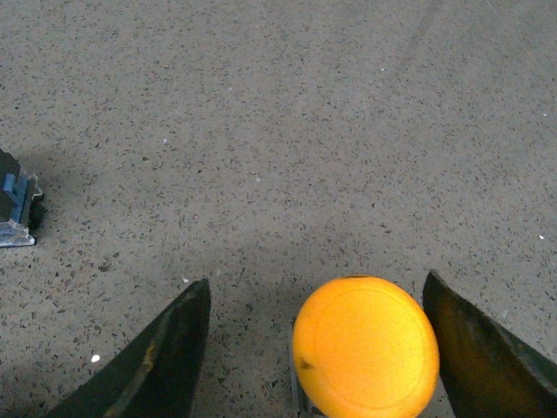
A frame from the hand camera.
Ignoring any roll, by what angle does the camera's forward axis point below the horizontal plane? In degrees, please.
57
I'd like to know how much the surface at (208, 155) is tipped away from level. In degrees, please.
0
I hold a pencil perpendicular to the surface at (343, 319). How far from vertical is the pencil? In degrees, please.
8
